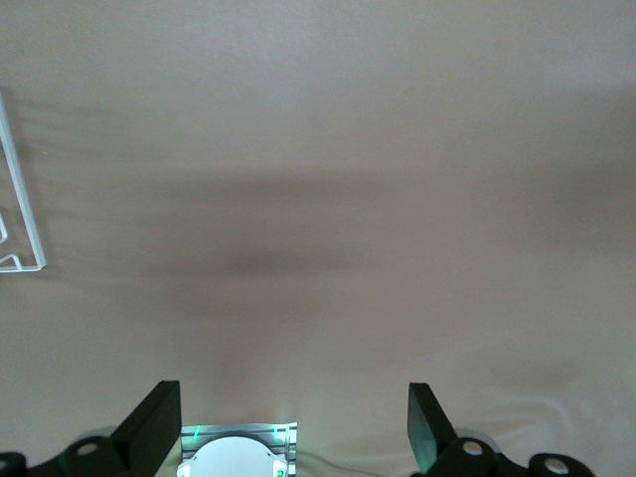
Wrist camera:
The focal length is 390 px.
Which sits closer to the camera, the spot at pixel 252,119 or the spot at pixel 64,341, in this frame?
The spot at pixel 252,119, it seems.
Looking at this photo, is the spot at pixel 12,180 or the spot at pixel 463,363 farther from where the picture was taken?
It's the spot at pixel 463,363.
Does the rack at 20,199 sit beyond the 20 cm mark from the camera? Yes or no?
yes
Please report the distance between the lens and the spot at pixel 484,203.
I'd say 55.3 cm.
Depth to the spot at pixel 183,267, please.
I'd say 53.8 cm.
How far would I have to move to get from the spot at pixel 64,341 to the rack at 20,199 in a straight line?
Estimated: 21.6 cm.
